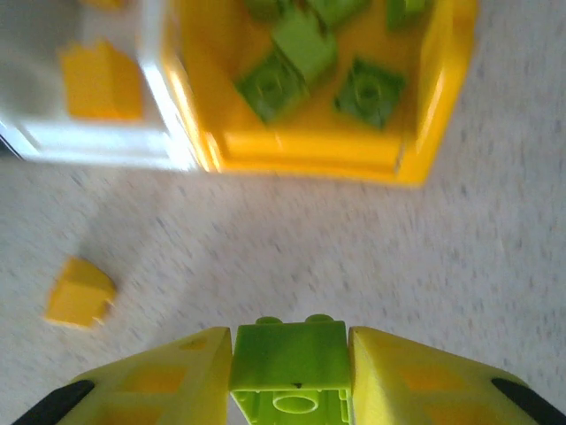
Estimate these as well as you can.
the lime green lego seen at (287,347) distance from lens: 9.1 cm.
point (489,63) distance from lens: 19.3 cm.
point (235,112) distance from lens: 19.7 cm.
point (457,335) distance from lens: 19.9 cm.
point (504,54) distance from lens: 19.1 cm.
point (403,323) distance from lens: 20.4 cm.
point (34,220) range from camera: 25.1 cm.
